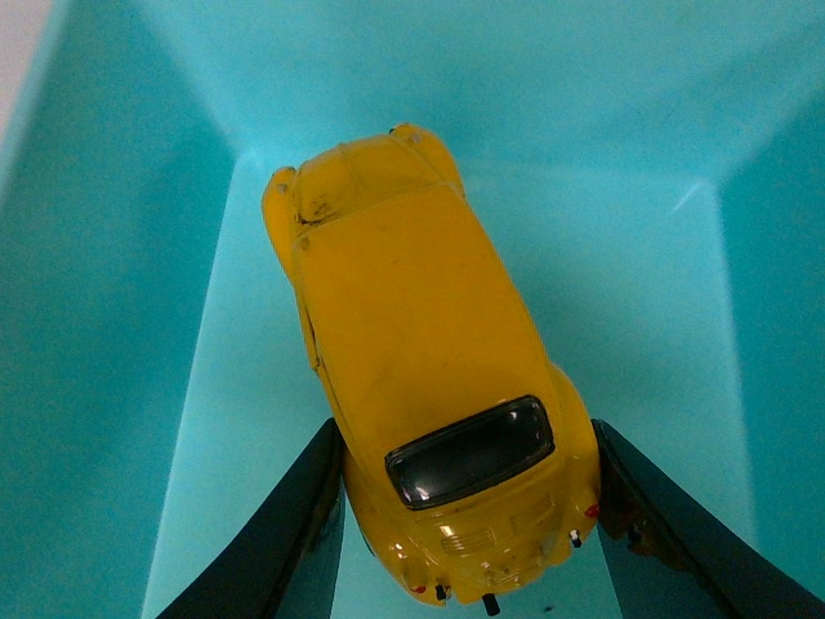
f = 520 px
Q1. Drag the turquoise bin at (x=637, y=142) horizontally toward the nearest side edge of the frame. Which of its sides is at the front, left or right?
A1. right

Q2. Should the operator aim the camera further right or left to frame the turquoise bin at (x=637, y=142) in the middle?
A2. right

